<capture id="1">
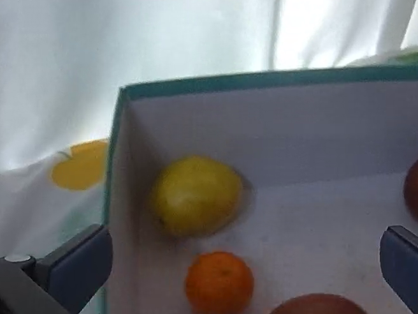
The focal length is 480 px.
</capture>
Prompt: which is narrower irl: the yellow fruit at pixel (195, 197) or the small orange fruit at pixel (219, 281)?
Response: the small orange fruit

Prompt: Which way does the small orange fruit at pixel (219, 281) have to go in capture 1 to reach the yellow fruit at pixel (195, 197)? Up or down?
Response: up

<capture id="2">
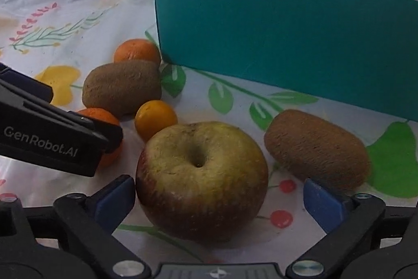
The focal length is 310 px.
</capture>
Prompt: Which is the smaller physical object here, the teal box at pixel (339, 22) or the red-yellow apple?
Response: the red-yellow apple

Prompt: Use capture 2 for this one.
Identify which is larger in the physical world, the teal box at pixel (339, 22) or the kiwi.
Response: the teal box

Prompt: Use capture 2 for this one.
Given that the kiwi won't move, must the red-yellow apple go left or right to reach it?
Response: right

